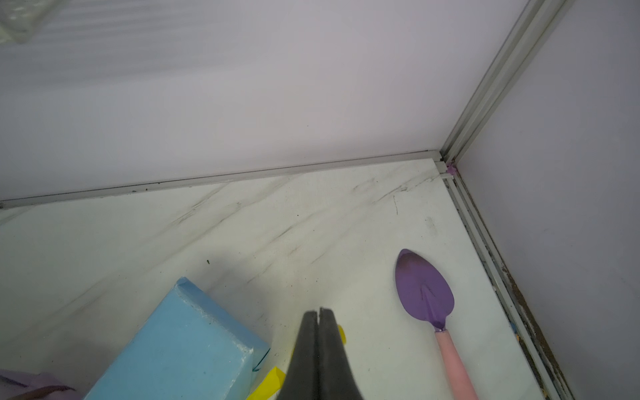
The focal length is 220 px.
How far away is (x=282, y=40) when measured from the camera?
0.946 feet

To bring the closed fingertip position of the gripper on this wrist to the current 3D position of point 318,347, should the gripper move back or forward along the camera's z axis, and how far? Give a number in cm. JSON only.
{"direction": "back", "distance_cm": 2.3}

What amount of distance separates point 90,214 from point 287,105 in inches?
16.52

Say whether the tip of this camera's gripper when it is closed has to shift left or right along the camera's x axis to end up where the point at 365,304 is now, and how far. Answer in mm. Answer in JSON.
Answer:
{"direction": "right", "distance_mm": 74}

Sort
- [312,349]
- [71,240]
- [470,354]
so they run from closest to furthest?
1. [312,349]
2. [470,354]
3. [71,240]

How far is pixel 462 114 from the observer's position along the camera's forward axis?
42.7 centimetres

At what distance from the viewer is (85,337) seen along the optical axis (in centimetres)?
32.3

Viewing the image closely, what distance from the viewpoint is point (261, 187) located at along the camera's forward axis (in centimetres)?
44.2

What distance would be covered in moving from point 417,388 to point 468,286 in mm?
153

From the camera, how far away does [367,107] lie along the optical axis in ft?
1.280

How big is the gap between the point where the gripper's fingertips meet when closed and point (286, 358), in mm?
261

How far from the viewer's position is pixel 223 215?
16.28 inches

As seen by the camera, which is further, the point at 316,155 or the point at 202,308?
the point at 316,155

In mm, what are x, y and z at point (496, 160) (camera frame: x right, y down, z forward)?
(316, -57, 391)

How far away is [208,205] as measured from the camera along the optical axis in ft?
1.394

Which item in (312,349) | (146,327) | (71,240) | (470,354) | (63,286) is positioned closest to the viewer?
(312,349)

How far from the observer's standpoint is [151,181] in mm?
476

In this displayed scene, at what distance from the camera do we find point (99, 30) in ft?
0.851

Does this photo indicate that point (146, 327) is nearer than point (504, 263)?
Yes

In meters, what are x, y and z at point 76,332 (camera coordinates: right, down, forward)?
(-0.350, 0.186, 0.327)

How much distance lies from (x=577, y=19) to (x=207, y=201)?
57.4cm

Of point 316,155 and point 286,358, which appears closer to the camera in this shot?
point 286,358

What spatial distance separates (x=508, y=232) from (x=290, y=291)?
378 mm

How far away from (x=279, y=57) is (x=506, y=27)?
31.6 cm

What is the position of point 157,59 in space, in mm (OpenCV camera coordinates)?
(-206, -165, 290)

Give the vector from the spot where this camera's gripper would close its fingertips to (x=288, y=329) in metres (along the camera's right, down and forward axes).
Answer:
(-0.040, 0.127, 0.224)

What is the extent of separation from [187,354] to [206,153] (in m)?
0.311
